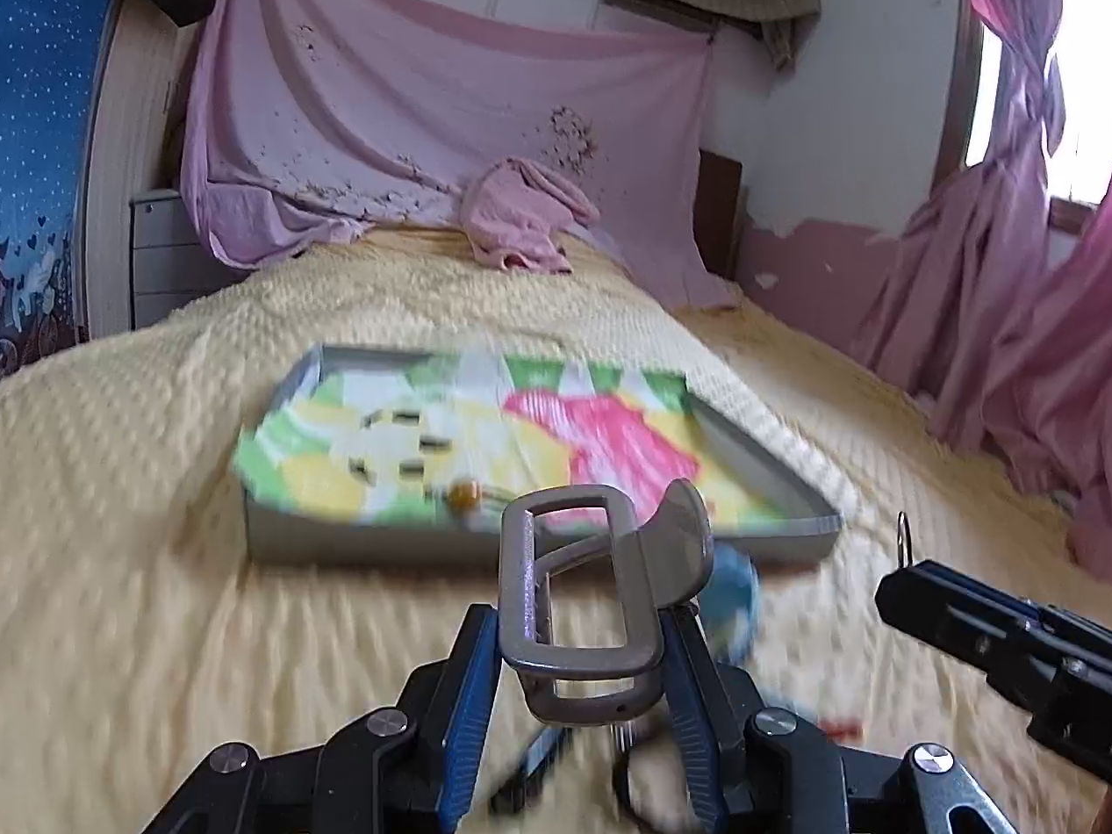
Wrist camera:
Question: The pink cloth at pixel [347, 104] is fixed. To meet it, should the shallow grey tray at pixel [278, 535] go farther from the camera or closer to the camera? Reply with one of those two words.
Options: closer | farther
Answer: farther

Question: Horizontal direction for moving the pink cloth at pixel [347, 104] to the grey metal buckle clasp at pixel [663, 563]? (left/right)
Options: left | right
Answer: right

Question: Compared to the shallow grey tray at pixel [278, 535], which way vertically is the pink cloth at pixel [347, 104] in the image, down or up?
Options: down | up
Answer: up

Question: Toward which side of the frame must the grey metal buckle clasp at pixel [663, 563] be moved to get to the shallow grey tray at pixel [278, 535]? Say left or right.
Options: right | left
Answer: left

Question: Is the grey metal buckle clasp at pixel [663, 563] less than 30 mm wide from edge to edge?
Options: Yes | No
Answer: No

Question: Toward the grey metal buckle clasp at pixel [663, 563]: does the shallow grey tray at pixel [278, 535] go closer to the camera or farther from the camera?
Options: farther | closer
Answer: closer

